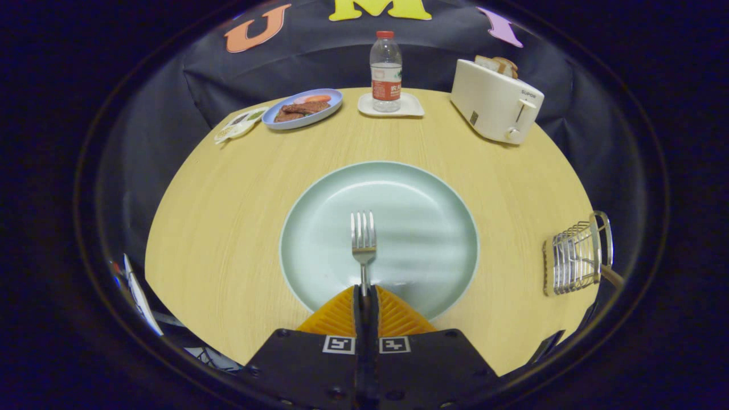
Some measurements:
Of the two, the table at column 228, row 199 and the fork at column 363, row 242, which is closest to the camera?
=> The fork is closer.
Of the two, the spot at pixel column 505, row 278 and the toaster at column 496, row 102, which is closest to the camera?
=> The spot at pixel column 505, row 278 is closer.
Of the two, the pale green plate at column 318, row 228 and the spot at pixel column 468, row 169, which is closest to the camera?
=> The pale green plate at column 318, row 228 is closer.
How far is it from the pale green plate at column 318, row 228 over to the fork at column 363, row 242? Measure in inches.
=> I get 2.1 inches.
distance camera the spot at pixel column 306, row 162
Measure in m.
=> Around 0.266 meters.
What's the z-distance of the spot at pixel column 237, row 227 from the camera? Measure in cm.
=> 20.8 centimeters.
